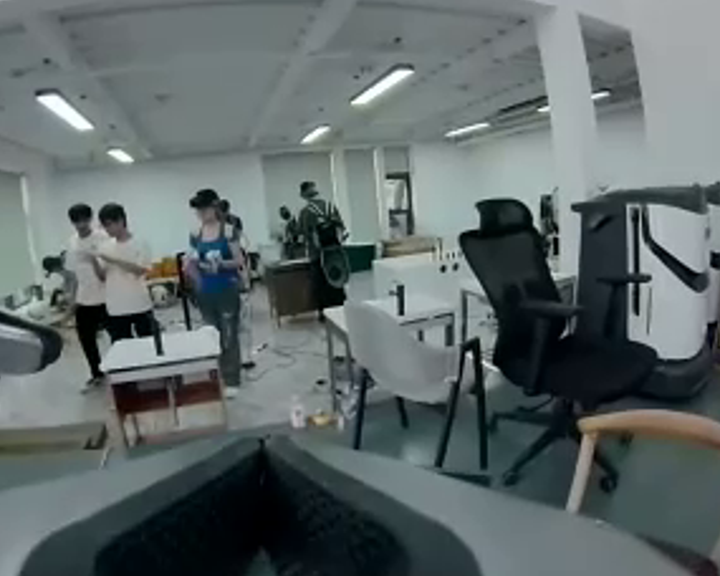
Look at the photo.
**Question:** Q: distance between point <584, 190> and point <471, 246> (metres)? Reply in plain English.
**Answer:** Roughly 1.36 metres in a straight line.

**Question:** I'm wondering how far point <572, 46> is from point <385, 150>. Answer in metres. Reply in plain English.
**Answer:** It comes to 3.09 metres.

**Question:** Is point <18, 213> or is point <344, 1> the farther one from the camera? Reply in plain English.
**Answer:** Probably point <18, 213>.

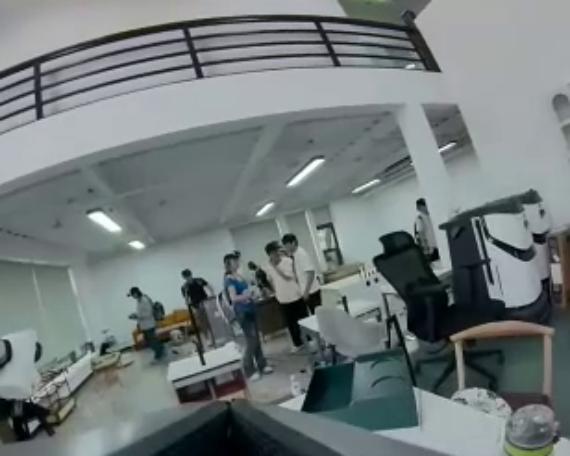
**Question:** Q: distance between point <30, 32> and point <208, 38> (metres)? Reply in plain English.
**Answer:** Roughly 1.99 metres in a straight line.

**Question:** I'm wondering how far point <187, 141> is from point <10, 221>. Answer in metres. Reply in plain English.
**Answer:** It comes to 2.71 metres.

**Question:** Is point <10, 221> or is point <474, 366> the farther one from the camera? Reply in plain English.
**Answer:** Probably point <10, 221>.

